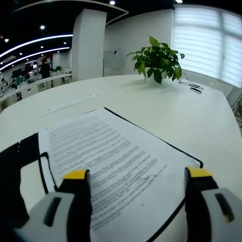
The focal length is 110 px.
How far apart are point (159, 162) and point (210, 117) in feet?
1.044

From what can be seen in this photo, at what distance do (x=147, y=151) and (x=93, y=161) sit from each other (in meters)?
0.089

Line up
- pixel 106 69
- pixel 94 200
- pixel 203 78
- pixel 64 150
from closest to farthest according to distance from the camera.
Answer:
pixel 94 200 → pixel 64 150 → pixel 203 78 → pixel 106 69

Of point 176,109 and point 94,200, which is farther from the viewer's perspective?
point 176,109

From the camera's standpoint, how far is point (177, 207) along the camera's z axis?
0.270 ft

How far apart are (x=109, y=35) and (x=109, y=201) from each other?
13.856 ft

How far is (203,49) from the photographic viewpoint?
1.231 metres

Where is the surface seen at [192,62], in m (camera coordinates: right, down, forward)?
(1.393, -1.217, 1.544)

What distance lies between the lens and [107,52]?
2922 mm

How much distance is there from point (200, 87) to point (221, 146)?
108.7cm

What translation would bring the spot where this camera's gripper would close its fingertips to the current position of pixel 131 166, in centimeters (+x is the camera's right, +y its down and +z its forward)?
(-0.7, 0.7, 3.0)

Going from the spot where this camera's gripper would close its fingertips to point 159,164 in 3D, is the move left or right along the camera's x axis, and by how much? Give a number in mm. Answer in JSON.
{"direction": "right", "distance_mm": 34}

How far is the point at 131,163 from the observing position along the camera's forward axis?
0.148 metres

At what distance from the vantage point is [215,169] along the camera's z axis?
0.119m

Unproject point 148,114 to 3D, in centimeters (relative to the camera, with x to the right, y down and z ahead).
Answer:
(8.2, -2.0, 30.6)

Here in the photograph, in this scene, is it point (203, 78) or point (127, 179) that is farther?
point (203, 78)

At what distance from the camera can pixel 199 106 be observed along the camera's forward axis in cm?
38.5

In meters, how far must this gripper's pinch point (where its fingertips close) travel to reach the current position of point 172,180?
0.051

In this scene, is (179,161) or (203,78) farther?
(203,78)

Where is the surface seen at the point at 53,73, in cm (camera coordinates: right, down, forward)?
(-306.1, -203.8, 364.7)

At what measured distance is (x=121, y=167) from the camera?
143 mm

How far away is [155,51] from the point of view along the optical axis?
0.594 m

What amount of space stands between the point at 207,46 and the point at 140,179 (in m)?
2.442

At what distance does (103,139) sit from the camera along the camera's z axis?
7.80 inches

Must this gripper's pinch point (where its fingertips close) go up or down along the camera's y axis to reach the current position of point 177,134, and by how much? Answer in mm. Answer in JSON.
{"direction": "up", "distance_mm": 27}

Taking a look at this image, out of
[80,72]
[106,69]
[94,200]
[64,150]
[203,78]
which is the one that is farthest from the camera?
[106,69]

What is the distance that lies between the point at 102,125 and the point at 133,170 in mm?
133
